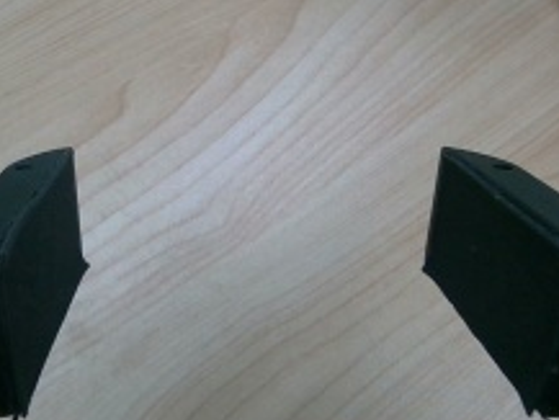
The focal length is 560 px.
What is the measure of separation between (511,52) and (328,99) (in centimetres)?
7.7

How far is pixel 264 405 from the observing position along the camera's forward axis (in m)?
0.16

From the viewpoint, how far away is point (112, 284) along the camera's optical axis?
0.562 feet

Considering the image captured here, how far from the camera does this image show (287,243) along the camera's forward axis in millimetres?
182

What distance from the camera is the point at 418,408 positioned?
16.0 cm

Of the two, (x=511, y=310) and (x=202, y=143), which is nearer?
(x=511, y=310)

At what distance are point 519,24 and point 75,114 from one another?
0.18m

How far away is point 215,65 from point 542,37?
132mm

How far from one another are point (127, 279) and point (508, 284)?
0.12 meters

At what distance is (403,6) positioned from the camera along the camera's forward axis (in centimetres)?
24.1

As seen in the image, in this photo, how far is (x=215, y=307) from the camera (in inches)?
6.68

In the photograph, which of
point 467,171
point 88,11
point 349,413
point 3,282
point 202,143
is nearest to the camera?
point 3,282

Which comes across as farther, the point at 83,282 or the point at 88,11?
the point at 88,11

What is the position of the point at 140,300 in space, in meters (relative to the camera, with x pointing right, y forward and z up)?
(-0.043, 0.169, -0.028)

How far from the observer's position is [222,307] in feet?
0.56

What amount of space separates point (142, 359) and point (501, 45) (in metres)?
0.18

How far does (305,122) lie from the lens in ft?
0.68

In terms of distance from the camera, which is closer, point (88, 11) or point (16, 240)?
point (16, 240)

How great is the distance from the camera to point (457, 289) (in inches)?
3.96

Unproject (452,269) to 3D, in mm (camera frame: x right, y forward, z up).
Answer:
(29, 101, -10)

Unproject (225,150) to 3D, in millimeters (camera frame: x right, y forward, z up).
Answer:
(-20, 199, 21)

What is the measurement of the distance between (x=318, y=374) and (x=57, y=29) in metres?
0.17

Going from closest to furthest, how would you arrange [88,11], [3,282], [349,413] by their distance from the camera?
[3,282] → [349,413] → [88,11]
